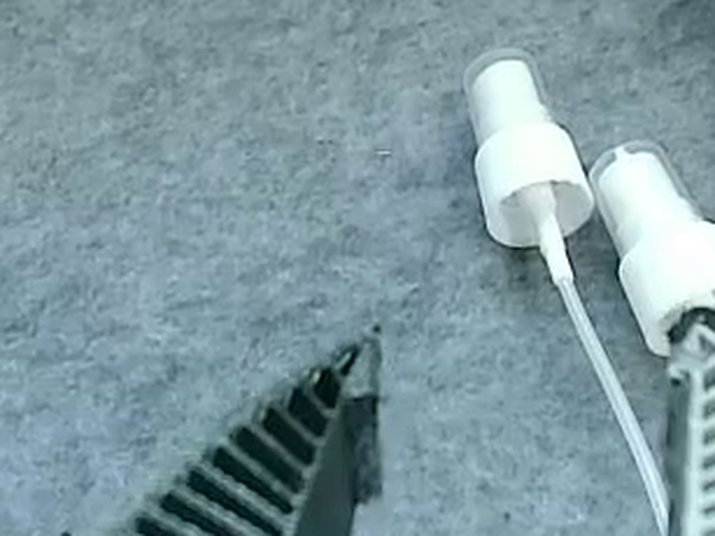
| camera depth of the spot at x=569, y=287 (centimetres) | 21.1 |
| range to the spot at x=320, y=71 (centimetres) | 26.7 |
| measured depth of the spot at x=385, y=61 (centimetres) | 26.2 |
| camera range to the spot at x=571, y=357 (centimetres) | 21.2 |
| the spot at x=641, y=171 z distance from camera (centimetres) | 21.1 |
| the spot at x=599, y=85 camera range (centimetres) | 24.3 |
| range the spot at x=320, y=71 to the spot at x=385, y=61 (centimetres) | 1.7 |
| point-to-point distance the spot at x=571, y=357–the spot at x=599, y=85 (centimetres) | 7.0 |
